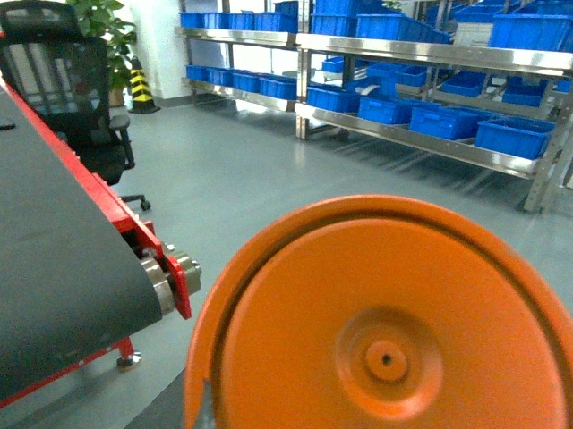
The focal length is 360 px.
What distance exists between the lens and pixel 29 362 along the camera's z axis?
1.248 ft

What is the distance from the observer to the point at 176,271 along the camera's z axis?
1.542 ft

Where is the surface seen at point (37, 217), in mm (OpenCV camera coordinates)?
(-409, -8, 574)

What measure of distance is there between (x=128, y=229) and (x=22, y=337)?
0.223 meters

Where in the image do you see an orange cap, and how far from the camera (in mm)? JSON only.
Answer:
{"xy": [385, 323], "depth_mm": 110}

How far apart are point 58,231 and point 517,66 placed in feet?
7.355

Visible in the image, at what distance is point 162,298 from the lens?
18.61 inches

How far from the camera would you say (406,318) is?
0.109 m

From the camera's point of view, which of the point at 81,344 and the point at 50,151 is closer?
the point at 81,344

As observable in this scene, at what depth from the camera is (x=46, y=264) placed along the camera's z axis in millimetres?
470

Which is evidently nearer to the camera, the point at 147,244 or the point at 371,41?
the point at 147,244

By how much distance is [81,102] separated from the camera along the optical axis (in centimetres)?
181.7

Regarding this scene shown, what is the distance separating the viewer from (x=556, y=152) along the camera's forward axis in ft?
6.751

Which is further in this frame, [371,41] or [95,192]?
[371,41]

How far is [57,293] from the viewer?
1.394 feet

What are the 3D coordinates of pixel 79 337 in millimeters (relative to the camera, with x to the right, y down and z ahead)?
(-244, 131, 410)

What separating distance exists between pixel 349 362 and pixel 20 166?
89.4 cm
